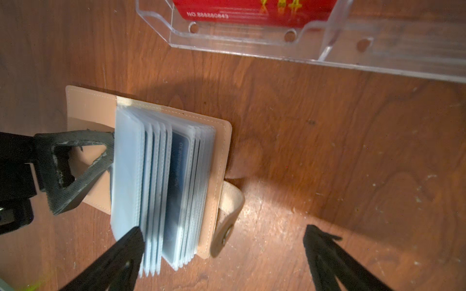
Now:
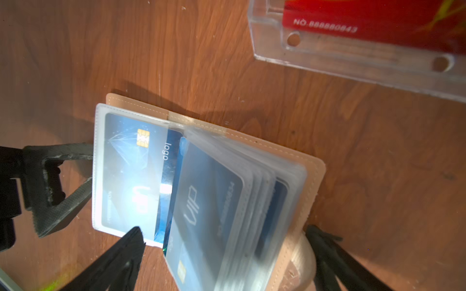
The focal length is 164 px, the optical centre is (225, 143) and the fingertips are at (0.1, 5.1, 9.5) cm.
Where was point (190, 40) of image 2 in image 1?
[123, 37]
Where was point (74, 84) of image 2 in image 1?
[38, 83]
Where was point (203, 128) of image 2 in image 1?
[140, 108]
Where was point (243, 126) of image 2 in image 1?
[170, 102]
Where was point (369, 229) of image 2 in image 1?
[268, 174]
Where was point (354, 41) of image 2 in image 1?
[234, 25]
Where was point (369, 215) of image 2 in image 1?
[266, 163]
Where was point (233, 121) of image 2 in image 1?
[162, 99]
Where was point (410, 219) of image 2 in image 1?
[292, 161]
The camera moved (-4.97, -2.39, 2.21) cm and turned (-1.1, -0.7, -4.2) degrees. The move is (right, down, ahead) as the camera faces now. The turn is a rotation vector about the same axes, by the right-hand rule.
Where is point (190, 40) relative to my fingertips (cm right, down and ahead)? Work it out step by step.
Match in image 1: (123, 37)
Lens distortion: small
With the camera's turn undone = (123, 37) rotated by (1.1, 0.7, 4.2) degrees = (133, 26)
Disparity in x = 133 - 190 = -57 px
Pixels from centre = 133 - 225 = -92 px
Depth = (focal length * move right - pixels from centre * move ahead) / disparity = (164 * (-4.97) - (-92) * 2.21) / (-57) = (-815.08 - (-203.32)) / (-57) = -611.76 / (-57) = 10.7 cm
Right of the camera ~ -2.3 cm
Down from the camera ~ -6.2 cm
From the fingertips = (right, down, depth) - fingertips = (-2.3, -6.2, 10.7) - (0.1, 5.1, 9.5) = (-2.4, -11.3, 1.2) cm
Between the fingers? no
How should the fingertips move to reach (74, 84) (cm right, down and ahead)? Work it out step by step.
Match in image 1: (38, 83)
Lens distortion: small
With the camera's turn undone = (38, 83) rotated by (1.1, 0.7, 4.2) degrees = (46, 67)
Disparity in x = 46 - 74 = -28 px
Pixels from centre = 46 - 225 = -179 px
Depth = (focal length * move right - pixels from centre * move ahead) / disparity = (164 * (-4.97) - (-179) * 2.21) / (-28) = (-815.08 - (-395.59)) / (-28) = -419.49 / (-28) = 15.0 cm
Right of the camera ~ -13.8 cm
Down from the camera ~ -5.1 cm
From the fingertips = (right, down, depth) - fingertips = (-13.8, -5.1, 15.0) - (0.1, 5.1, 9.5) = (-13.9, -10.2, 5.5) cm
Between the fingers? no
